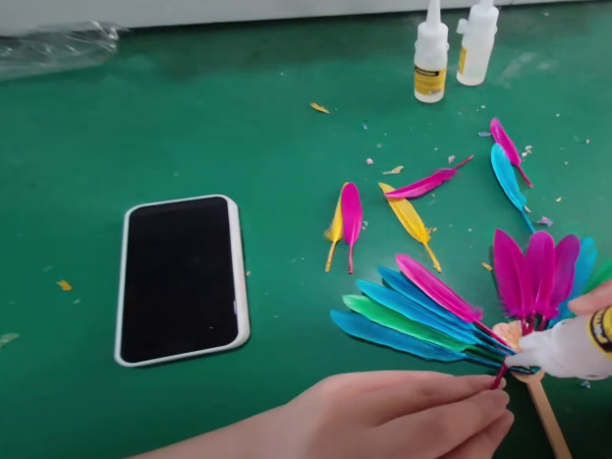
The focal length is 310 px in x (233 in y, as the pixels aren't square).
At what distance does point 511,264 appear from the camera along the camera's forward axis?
7.04 inches

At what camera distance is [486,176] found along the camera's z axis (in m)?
0.242

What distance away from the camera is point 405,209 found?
24.5cm

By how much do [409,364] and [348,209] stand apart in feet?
0.525

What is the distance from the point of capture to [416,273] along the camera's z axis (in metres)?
0.193

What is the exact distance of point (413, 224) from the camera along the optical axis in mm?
234

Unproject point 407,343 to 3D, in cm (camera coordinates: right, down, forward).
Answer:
(5.8, 9.2, 17.2)

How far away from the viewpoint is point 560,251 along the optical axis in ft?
0.544

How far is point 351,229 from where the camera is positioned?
0.808 ft

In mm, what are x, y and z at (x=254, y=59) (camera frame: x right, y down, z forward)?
(-44, -237, 411)

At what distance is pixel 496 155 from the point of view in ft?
0.814

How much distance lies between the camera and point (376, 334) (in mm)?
180

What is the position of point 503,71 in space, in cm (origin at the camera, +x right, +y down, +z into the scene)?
(20.7, -22.9, 31.4)
